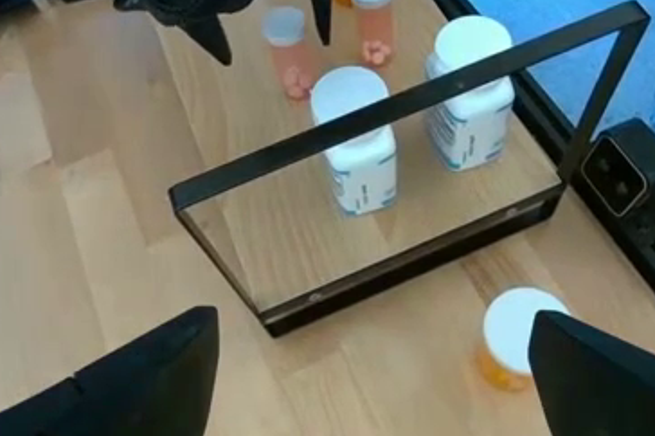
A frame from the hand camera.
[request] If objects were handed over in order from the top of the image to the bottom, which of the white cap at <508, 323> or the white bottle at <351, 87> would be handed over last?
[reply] the white cap
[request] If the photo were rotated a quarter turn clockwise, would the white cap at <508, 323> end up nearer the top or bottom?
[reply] bottom
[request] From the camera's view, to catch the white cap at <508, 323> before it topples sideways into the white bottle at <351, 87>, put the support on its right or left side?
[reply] left
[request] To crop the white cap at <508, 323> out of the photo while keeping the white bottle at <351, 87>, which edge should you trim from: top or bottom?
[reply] bottom
